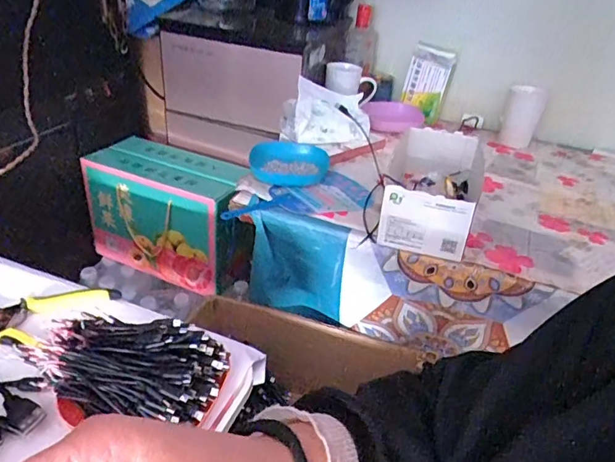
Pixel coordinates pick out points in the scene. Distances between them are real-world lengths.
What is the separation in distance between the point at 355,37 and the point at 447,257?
0.61 meters

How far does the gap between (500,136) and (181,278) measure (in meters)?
0.84

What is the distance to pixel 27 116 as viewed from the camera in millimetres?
832

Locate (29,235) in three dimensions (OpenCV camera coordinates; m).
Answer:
(-0.579, 0.010, 1.028)

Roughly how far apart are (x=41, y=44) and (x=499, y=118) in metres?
0.95

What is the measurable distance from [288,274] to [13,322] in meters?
0.41

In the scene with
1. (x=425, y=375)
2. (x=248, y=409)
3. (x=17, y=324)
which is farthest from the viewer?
(x=248, y=409)

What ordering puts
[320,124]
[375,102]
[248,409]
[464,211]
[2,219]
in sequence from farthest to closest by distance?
1. [375,102]
2. [2,219]
3. [320,124]
4. [248,409]
5. [464,211]

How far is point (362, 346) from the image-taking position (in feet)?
2.72

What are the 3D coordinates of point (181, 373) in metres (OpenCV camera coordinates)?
(-0.108, 0.122, 0.423)

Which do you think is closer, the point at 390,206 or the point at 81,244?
the point at 390,206

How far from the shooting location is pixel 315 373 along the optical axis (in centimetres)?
86.8

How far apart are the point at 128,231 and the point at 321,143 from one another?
0.45 m

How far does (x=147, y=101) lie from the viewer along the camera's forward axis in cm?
111.6

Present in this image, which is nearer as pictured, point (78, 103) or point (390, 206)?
point (390, 206)

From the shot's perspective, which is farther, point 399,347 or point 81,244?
point 81,244

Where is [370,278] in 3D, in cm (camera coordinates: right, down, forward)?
(9.5, 7.2, 74.9)

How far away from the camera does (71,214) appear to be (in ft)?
3.43

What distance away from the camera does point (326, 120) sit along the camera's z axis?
90.5 cm

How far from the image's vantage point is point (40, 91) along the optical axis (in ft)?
2.96

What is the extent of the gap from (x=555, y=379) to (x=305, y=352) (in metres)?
0.62

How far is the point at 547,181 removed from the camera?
3.079 feet

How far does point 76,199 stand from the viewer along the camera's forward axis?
3.412ft
